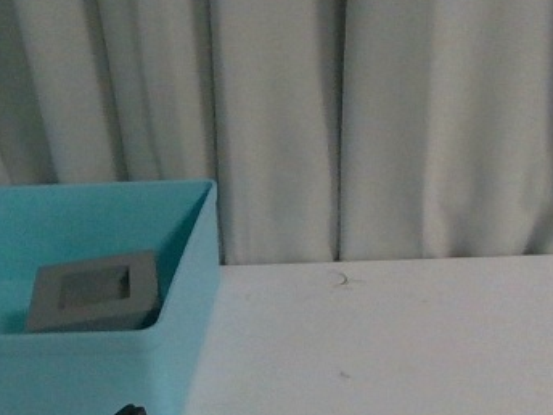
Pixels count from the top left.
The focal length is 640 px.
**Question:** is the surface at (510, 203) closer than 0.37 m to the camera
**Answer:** No

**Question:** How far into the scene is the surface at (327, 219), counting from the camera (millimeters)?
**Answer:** Looks like 634 mm.

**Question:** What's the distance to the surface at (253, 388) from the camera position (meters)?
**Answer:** That's 0.496 m.

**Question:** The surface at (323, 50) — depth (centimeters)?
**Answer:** About 55.8 cm.

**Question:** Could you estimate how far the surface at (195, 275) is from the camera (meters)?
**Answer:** It's about 0.515 m away.

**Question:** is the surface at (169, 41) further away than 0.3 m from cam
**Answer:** Yes

